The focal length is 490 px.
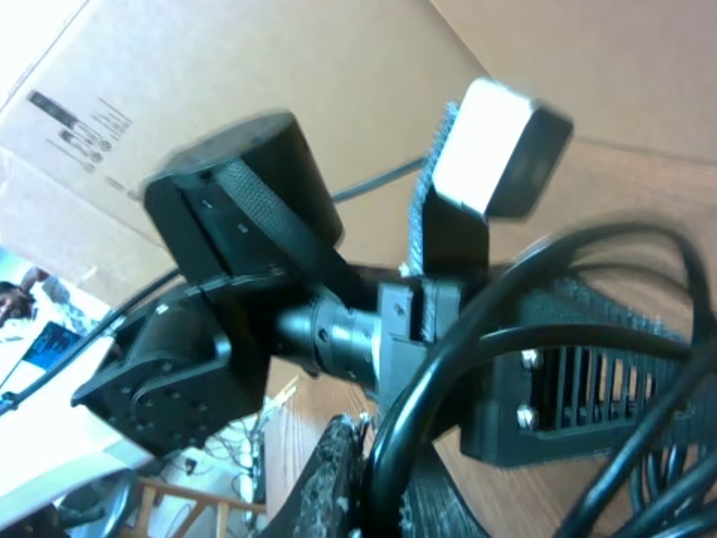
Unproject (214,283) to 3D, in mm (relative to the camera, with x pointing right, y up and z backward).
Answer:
(-62, -6, -214)

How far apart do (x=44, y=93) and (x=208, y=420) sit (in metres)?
0.765

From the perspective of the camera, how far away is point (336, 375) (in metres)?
0.218

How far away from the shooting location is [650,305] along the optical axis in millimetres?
474

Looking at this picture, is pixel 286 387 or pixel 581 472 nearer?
pixel 581 472

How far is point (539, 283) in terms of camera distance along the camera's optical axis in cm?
15.4

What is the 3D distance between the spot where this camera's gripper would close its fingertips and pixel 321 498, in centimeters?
3.4

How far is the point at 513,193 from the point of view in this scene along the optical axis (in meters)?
0.166

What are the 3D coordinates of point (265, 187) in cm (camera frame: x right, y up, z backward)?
(-3.5, 3.1, -18.6)

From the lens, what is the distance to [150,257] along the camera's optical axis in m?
0.893

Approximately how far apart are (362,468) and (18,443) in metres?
0.257

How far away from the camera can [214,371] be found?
213 mm

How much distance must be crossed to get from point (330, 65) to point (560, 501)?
0.736 m

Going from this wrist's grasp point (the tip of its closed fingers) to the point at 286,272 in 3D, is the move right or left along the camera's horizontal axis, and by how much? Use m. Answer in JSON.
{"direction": "left", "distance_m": 0.036}

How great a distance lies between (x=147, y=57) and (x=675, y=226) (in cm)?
79.2

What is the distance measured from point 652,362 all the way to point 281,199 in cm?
14.1

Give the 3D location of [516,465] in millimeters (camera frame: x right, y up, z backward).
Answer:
(52, -65, -157)

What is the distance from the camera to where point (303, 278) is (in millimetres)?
209

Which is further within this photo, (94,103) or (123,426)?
(94,103)

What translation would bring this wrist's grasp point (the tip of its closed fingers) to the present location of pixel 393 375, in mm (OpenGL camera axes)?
(5, 0, -63)

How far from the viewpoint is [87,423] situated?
9.60 inches

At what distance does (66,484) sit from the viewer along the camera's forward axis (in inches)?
10.50

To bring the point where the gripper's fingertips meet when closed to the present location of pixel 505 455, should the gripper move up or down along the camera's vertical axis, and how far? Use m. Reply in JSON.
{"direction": "down", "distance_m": 0.027}

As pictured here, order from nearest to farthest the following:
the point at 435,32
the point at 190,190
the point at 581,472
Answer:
the point at 190,190, the point at 581,472, the point at 435,32

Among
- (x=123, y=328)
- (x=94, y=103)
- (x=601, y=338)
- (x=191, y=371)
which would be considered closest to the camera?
(x=601, y=338)

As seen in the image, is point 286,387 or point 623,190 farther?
point 286,387

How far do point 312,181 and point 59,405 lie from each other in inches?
6.63
